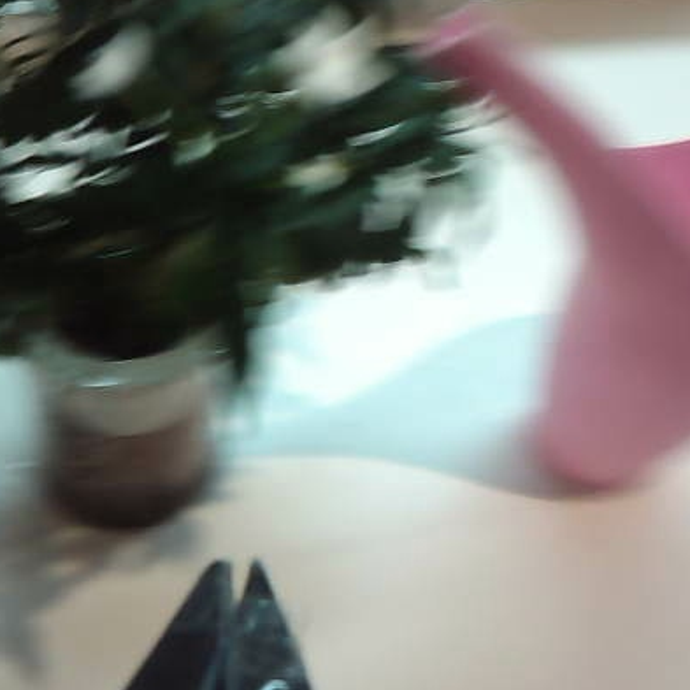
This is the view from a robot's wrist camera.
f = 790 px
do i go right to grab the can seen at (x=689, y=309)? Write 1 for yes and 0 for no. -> 1
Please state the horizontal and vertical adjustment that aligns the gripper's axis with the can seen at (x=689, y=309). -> Right by 15.7 cm, down by 8.9 cm.
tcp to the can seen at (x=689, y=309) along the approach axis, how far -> 21.1 cm.
